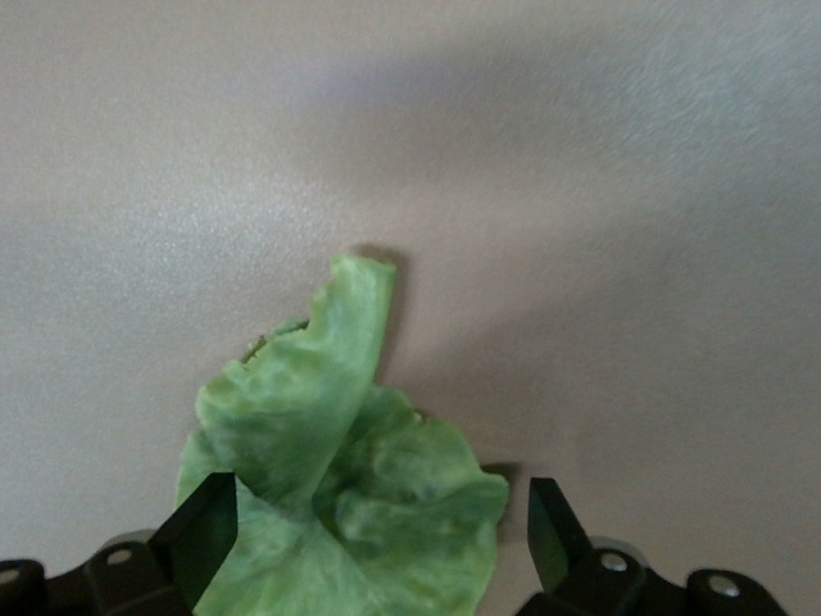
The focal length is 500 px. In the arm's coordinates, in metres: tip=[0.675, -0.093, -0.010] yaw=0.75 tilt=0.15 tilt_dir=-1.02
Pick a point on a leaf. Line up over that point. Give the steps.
Leaf: at (347, 438)
Spot straight below the gripper: (383, 501)
Offset right in the picture ≈ -0.009 m
Offset up in the picture ≈ 0.029 m
Picture right, in the arm's axes = (cos(yaw), sin(yaw)) = (cos(0.75), sin(0.75)) = (0.732, 0.682)
Picture up, in the arm's axes = (-sin(yaw), cos(yaw)) = (-0.682, 0.732)
Move = offset right × picture right + offset up × picture up = -0.009 × (0.732, 0.682) + 0.029 × (-0.682, 0.732) = (-0.026, 0.015) m
New position = tip + move = (0.675, -0.093) + (-0.026, 0.015) = (0.649, -0.078) m
Distance to move = √((-0.026)² + 0.015²) = 0.030 m
Lined up before moving (within 0.02 m)? 0.030 ≥ 0.02, so no
